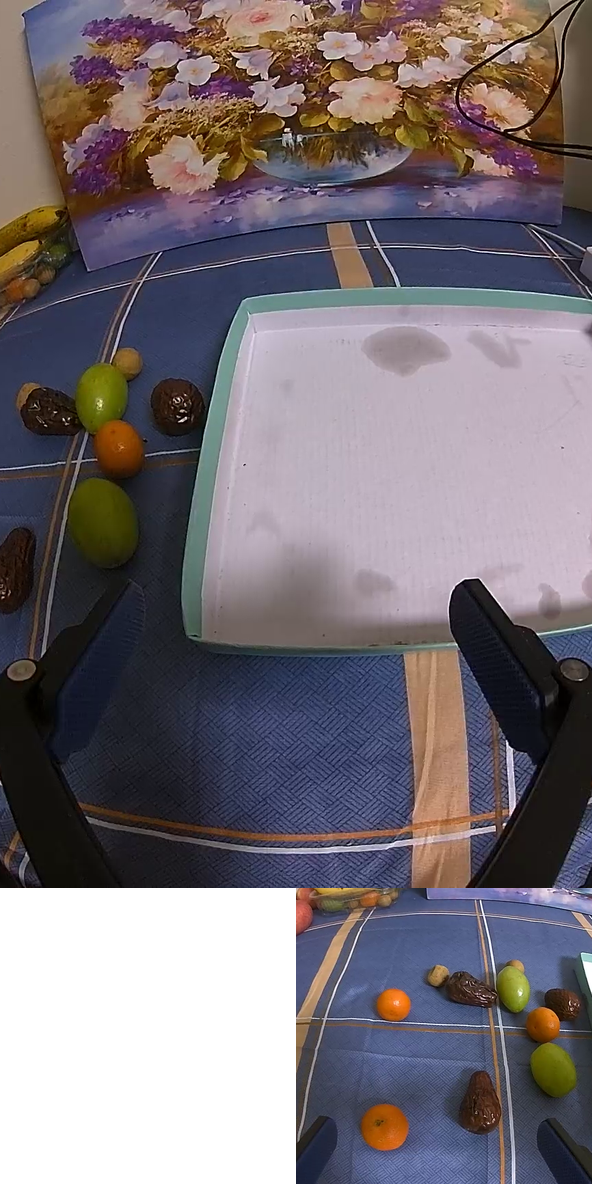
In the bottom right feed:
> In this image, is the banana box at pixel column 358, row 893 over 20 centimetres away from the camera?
yes
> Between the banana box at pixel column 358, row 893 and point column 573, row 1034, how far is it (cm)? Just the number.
41
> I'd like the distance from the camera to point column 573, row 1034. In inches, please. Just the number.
9
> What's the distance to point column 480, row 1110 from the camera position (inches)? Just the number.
7
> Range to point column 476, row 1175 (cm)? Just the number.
17
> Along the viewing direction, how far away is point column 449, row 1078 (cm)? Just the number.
22
